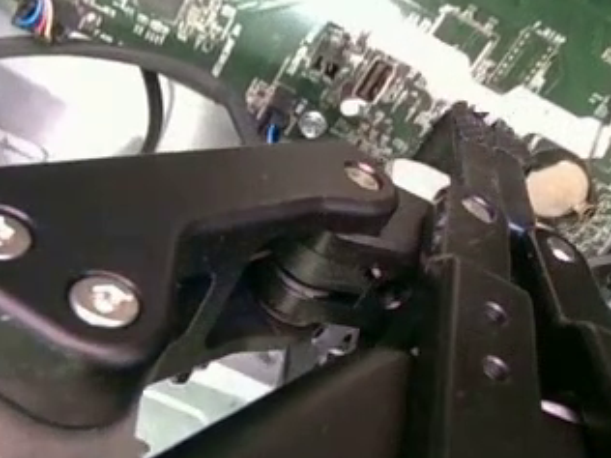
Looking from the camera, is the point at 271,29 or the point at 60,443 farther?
the point at 271,29

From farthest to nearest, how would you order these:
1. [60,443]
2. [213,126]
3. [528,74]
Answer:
[213,126]
[528,74]
[60,443]

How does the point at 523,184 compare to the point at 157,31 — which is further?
the point at 157,31

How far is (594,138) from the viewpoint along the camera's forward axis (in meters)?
0.213

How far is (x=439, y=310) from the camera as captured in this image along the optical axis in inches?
3.50

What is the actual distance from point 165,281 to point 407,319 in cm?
3.4

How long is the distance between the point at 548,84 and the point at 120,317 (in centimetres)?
16.5

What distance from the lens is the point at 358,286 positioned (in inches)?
4.48

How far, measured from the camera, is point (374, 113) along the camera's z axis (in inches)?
8.63

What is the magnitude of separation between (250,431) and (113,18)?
168 millimetres

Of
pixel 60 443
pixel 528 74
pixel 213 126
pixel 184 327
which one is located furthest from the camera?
pixel 213 126

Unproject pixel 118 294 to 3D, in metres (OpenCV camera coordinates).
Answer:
(-0.017, 0.006, 0.074)

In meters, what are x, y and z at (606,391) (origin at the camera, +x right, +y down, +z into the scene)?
(0.035, 0.019, 0.087)

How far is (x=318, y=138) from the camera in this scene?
0.225 m

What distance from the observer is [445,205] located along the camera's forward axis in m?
0.120

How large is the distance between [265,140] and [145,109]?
0.048 metres

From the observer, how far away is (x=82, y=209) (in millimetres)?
82

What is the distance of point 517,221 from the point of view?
13.0 cm

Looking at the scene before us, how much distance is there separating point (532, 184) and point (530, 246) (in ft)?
0.330

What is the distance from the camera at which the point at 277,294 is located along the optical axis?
111 mm

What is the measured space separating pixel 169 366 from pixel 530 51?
0.146m

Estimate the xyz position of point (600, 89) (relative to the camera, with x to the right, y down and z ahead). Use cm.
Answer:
(8.2, -3.9, 20.4)

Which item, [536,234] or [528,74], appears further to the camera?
[528,74]
